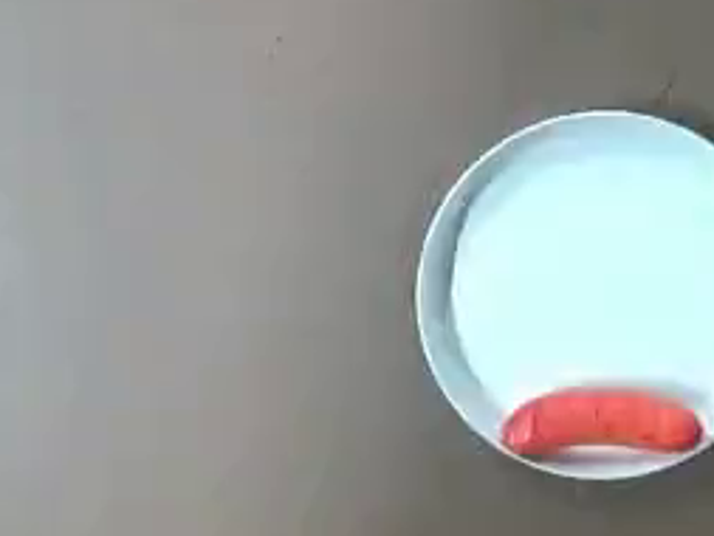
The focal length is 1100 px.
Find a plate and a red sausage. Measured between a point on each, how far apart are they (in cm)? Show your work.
Plate: pixel (602, 249), depth ≈ 55.0 cm
Red sausage: pixel (633, 418), depth ≈ 53.7 cm
Gap in the image plane ≈ 8.5 cm
Depth gap = 55.0 − 53.7 = 1.3 cm
Total distance = √(gap in the image plane² + depth gap²) = √(8.5² + 1.3²) = 8.6 cm
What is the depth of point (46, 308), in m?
0.576
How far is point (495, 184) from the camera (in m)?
0.547
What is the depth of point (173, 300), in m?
0.571
